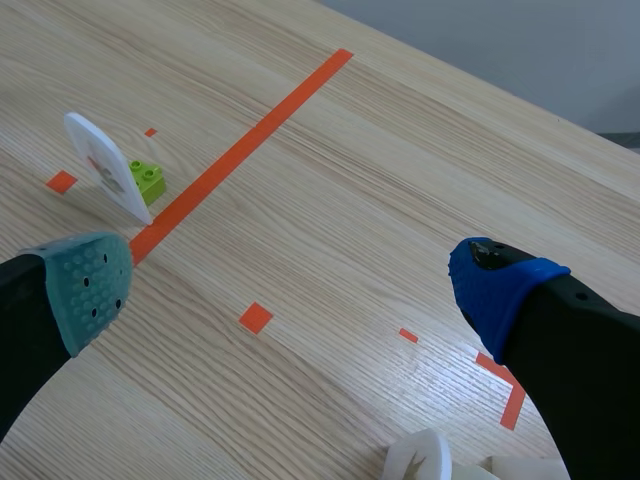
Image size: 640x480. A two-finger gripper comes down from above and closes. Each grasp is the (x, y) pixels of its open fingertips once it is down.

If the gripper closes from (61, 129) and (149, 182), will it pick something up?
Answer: Yes

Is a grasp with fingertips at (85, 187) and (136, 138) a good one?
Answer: Yes

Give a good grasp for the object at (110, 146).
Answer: [[66, 133], [139, 182]]

